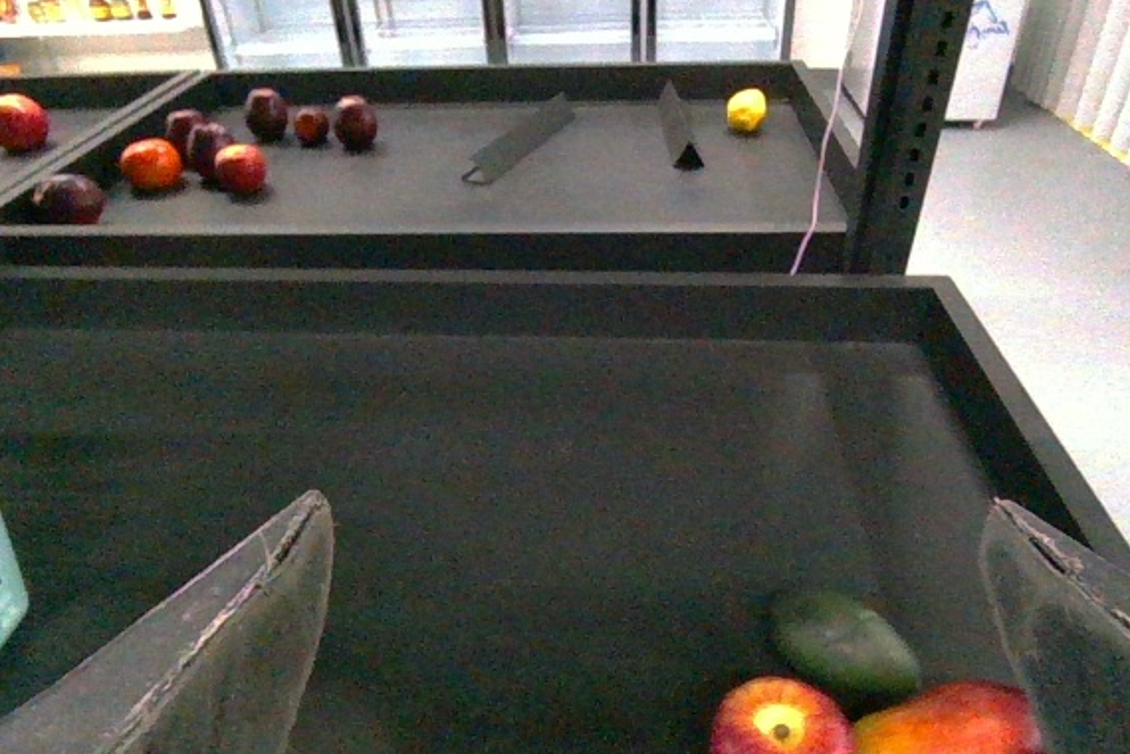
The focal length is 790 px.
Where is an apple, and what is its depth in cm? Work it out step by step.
Location: (782, 749)
Edge pixels: (710, 746), (853, 746)
Apparent size = 853 - 710 = 143 px
True size ≈ 7.6 cm
Distance = focal length · true size / apparent size = 790 · 7.6 / 143 = 42.0 cm
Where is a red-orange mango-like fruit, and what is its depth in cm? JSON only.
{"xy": [954, 749], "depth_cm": 43.0}
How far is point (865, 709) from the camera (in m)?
0.495
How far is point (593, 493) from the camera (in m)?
0.667
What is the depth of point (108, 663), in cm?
6.9
